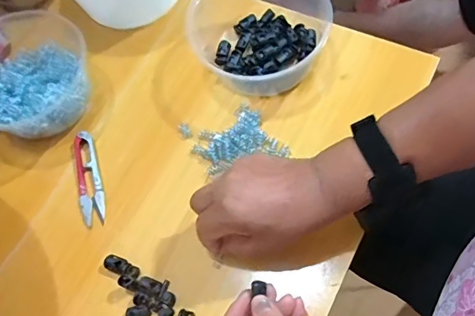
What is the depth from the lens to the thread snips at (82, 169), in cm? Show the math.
Edge pixels: (82, 130), (91, 227)
Real size parallel to the image plane ≈ 9.7 cm
Apparent size = √((91 − 82)² + (227 − 130)²) = 97 px
Focal length ≈ 450 px
Depth = focal length × real size ÷ apparent size = 450 × 9.7 ÷ 97 = 45.0 cm
